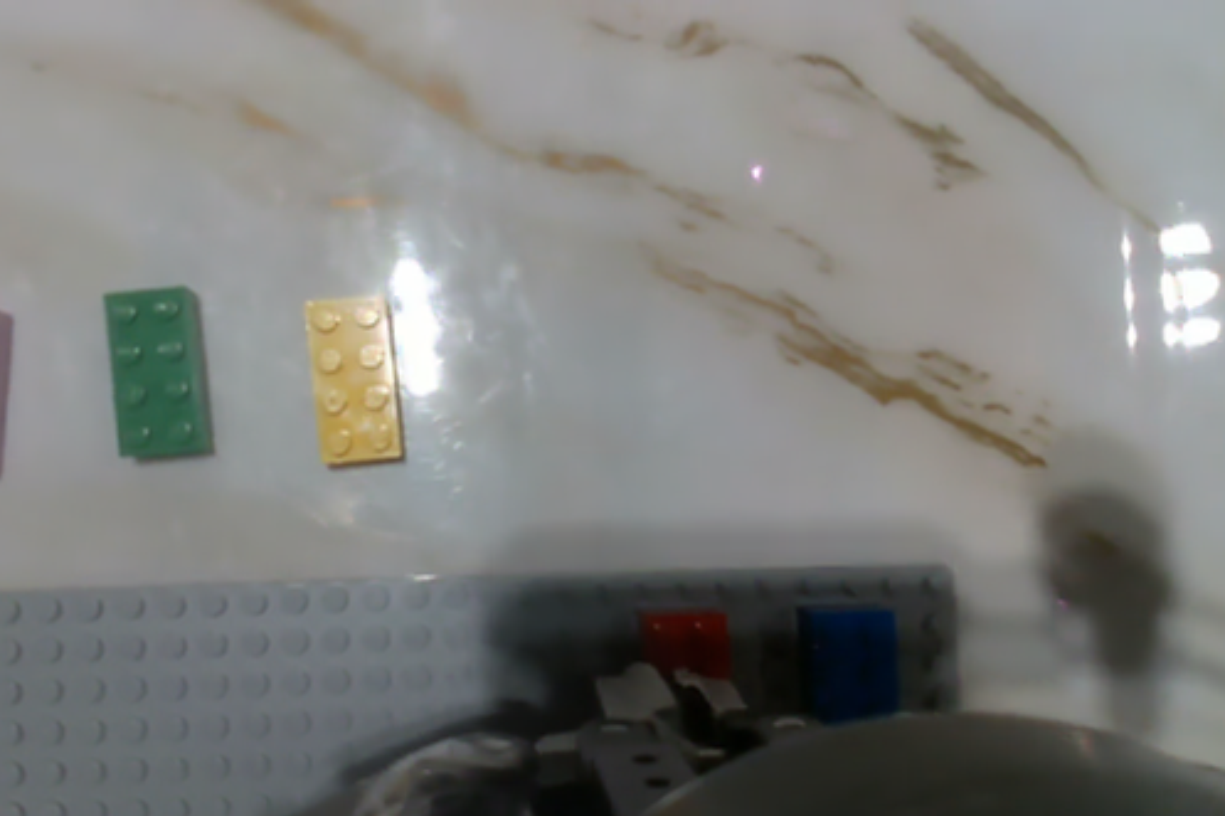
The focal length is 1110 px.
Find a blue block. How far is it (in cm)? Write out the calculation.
Pixel: (844, 637)
Edge pixels: (802, 664), (898, 664)
Size in the image = 898 − 802 = 96 px
Physical size ≈ 1.7 cm
Distance from the camera = focal length × physical size / size in the image = 1110 × 1.7 / 96 = 19.7 cm
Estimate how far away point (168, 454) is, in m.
0.221
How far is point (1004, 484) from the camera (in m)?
0.226
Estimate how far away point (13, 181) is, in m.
0.224
